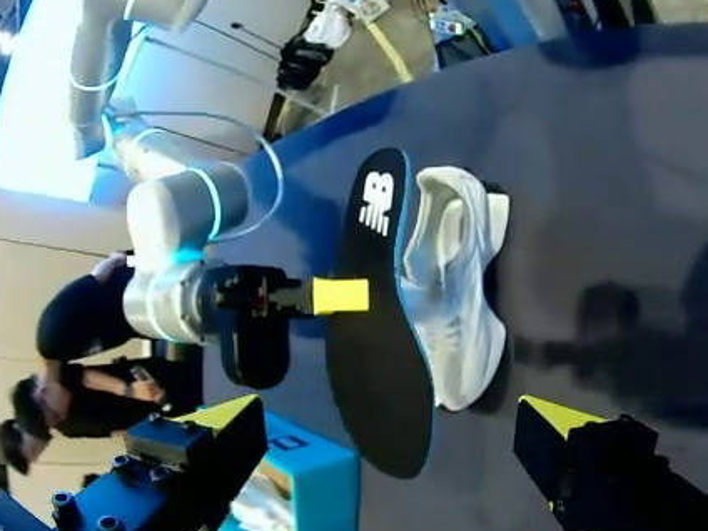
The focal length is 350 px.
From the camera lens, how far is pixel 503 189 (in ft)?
1.40

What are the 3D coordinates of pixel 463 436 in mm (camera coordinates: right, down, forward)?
(141, 229, 415)

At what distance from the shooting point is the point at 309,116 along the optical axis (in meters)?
2.14

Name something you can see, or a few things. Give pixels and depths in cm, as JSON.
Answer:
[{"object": "shoe", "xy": [456, 286], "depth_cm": 35.4}, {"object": "insole", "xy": [373, 313], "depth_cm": 24.8}]

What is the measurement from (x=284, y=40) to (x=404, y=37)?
111.1cm

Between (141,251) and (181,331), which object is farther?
(141,251)

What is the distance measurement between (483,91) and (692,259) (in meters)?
0.37

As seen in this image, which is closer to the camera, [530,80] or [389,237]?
[389,237]

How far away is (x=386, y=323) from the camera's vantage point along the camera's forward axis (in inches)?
9.46

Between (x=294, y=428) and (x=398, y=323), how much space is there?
1.681ft

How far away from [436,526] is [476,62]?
724mm

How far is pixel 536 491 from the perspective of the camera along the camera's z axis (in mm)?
330

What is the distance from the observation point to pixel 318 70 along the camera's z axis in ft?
7.16

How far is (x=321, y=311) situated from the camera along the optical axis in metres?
0.25

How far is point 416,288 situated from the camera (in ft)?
1.26

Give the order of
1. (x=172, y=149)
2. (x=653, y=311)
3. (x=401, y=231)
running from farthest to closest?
(x=172, y=149) → (x=653, y=311) → (x=401, y=231)

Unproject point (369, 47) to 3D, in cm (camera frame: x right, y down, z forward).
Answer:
(6.5, -133.1, 186.6)

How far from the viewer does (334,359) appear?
268 mm
